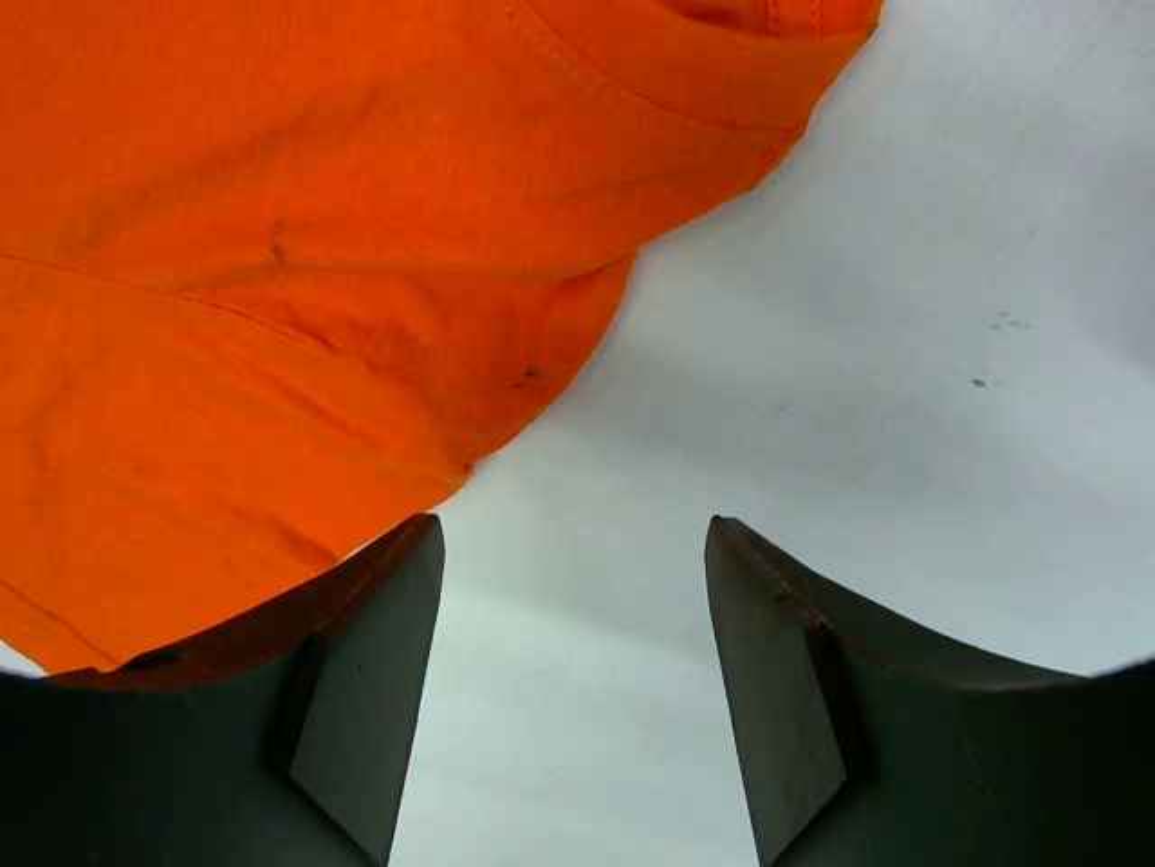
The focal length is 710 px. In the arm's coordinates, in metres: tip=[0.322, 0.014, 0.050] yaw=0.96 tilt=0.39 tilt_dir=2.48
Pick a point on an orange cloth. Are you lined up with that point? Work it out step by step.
Orange cloth: pixel (318, 239)
Going straight down, the gripper lands at: (569, 428)
Gap right in the picture ≈ -0.058 m
Gap up in the picture ≈ 0.053 m
Picture right, in the arm's axes = (cos(yaw), sin(yaw)) = (cos(0.96), sin(0.96)) = (0.574, 0.819)
Picture up, in the arm's axes = (-sin(yaw), cos(yaw)) = (-0.819, 0.574)
Move = gap right * picture right + gap up * picture up = -0.058 * (0.574, 0.819) + 0.053 * (-0.819, 0.574) = (-0.077, -0.017) m
New position = tip + move = (0.322, 0.014) + (-0.077, -0.017) = (0.245, -0.003) m
Length of the move = sqrt((-0.077)^2 + (-0.017)^2) = 0.079 m
Lined up (within 0.02 m)? 0.079 >= 0.02, so no
